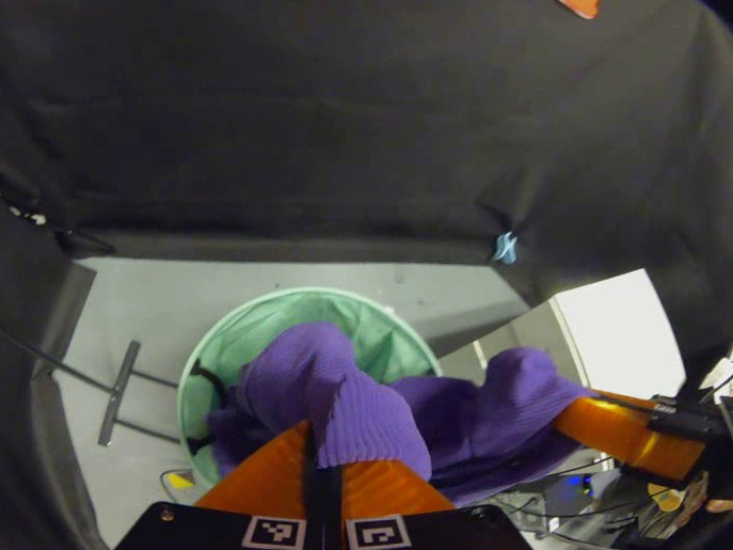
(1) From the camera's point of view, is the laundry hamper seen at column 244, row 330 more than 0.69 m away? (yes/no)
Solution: No
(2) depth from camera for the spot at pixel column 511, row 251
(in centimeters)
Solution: 121 cm
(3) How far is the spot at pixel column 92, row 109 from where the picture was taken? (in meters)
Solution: 0.36 m
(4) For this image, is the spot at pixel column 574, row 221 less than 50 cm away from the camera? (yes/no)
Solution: No
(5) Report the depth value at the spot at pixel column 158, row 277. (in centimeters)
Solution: 86 cm
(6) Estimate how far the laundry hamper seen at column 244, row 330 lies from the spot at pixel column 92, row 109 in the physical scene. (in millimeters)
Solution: 499 mm
